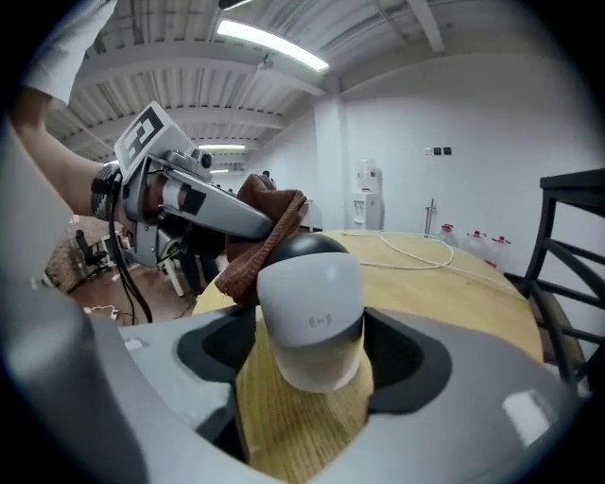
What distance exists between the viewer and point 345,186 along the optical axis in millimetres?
2060

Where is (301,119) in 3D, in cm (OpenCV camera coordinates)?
(-10.6, -249.0, 248.7)

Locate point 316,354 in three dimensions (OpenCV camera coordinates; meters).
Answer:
(0.005, 0.061, 0.064)

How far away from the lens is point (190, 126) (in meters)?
2.33

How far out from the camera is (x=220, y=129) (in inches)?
115.40

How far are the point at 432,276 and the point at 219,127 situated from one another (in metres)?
4.60

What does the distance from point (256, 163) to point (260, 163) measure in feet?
1.01

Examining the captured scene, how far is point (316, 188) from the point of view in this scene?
273.9 cm

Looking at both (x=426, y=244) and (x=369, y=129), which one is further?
(x=369, y=129)

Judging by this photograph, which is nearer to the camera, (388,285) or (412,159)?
(388,285)

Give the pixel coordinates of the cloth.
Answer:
(257, 249)

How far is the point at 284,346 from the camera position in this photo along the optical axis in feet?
0.22

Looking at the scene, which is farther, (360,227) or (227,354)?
(360,227)

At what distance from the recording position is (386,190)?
173.1 centimetres

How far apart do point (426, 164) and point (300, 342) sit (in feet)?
6.71

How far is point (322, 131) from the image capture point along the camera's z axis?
201.6 centimetres

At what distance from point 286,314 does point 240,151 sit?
19.757 ft

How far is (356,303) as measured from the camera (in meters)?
0.07
